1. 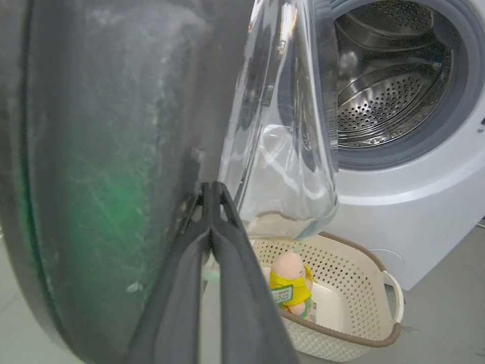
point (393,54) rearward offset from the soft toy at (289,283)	20.1 centimeters
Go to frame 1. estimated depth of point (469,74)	42.0 centimeters
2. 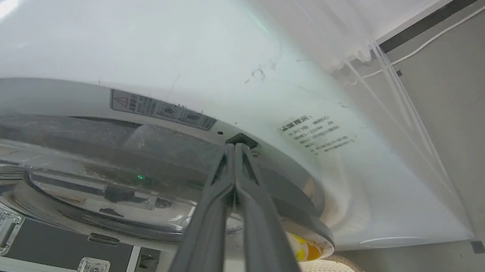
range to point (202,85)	11.9 centimeters
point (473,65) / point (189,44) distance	70.0 centimeters
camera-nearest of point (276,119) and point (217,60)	Point (217,60)
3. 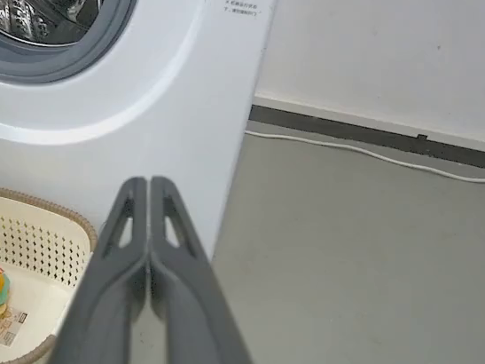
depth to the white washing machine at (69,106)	50.8 centimeters
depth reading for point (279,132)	109.2 centimeters
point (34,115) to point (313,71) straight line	66.4 centimeters
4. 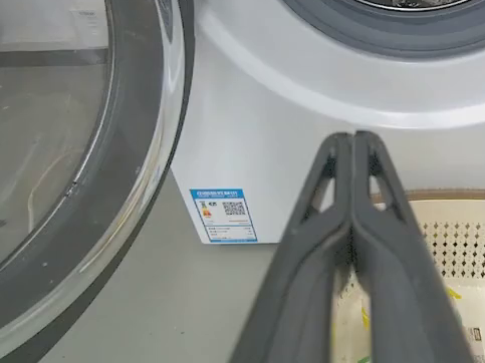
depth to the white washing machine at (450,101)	49.4 centimeters
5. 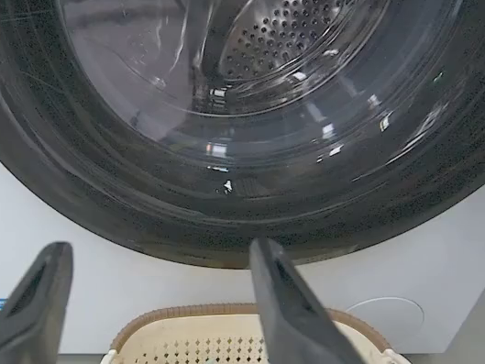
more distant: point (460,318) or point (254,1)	Point (460,318)
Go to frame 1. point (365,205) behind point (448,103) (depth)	11.2 centimeters
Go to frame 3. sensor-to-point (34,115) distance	52.1 centimeters
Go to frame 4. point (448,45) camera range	45.3 centimeters
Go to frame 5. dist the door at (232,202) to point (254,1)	17.3 centimeters
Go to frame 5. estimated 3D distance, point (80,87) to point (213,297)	28.0 centimeters
